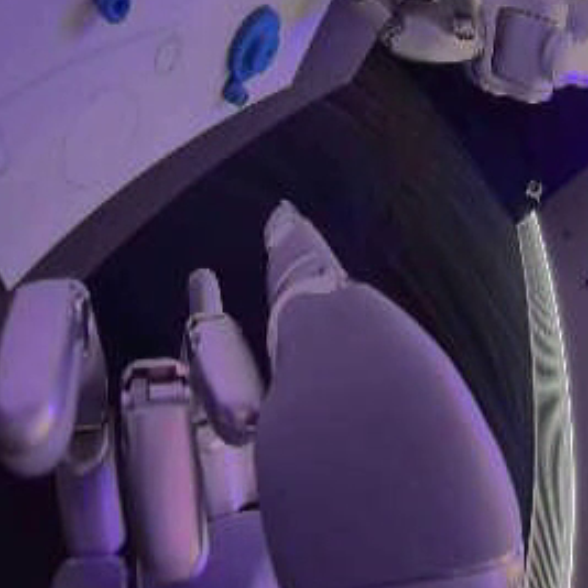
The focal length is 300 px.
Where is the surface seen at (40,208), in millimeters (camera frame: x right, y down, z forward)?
(-169, -51, 155)

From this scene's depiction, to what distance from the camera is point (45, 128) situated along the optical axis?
0.418 ft

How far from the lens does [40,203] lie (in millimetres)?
153

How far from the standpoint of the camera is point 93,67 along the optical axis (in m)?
0.14

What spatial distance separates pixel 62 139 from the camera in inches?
5.71

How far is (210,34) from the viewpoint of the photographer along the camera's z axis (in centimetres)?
21.0

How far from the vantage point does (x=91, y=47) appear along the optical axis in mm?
125

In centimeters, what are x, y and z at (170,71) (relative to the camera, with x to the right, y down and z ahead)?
(-9.5, -14.2, 20.0)

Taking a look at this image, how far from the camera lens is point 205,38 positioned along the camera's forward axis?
210 mm

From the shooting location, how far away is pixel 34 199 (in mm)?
146

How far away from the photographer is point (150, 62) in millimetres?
176
